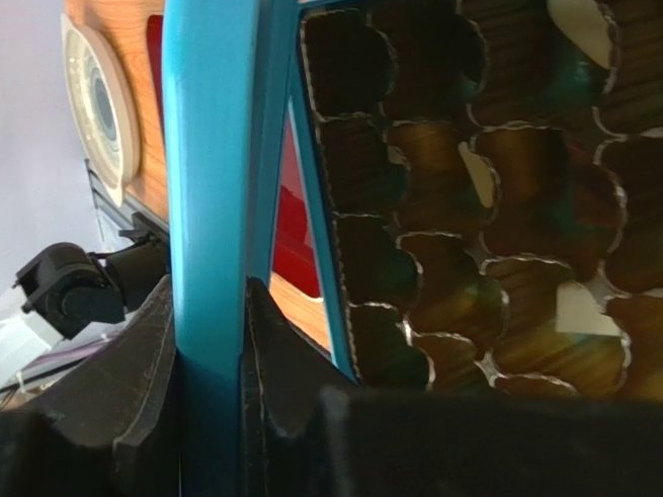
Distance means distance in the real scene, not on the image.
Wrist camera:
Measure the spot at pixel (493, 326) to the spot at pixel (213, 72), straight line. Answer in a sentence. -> Between the spot at pixel (493, 326) and the spot at pixel (213, 72), the distance is 18.8 centimetres.
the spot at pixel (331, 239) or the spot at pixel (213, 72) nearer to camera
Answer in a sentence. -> Comparing how far the spot at pixel (331, 239) and the spot at pixel (213, 72) are from the camera, the nearer is the spot at pixel (213, 72).
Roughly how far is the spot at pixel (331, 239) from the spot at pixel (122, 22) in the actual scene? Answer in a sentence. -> The segment joining the spot at pixel (331, 239) and the spot at pixel (122, 22) has a length of 41.2 centimetres.
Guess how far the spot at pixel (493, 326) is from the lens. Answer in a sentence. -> Looking through the camera, the spot at pixel (493, 326) is about 25.0 centimetres away.
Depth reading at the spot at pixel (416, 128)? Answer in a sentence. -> Relative to the camera, the spot at pixel (416, 128) sits at a depth of 25.2 centimetres.
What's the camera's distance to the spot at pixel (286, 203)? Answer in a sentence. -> Along the camera's viewing axis, the spot at pixel (286, 203) is 42.8 centimetres out.
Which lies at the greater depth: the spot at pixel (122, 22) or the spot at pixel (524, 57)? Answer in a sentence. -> Out of the spot at pixel (122, 22) and the spot at pixel (524, 57), the one further from the camera is the spot at pixel (122, 22).
